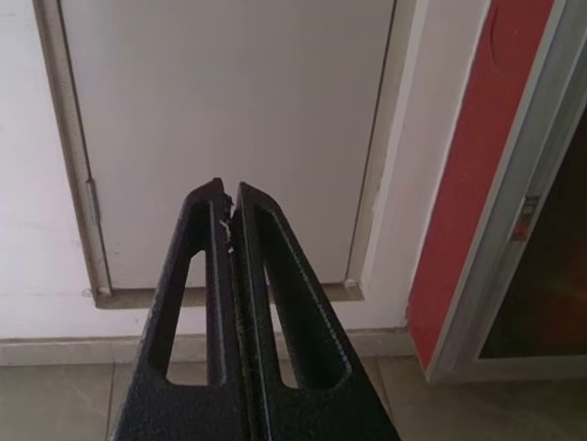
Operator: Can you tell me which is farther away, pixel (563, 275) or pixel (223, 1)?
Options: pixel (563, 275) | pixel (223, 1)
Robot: pixel (563, 275)
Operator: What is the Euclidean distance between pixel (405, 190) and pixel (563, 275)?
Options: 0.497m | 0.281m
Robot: 0.281m
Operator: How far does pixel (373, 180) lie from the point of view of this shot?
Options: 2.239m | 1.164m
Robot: 1.164m
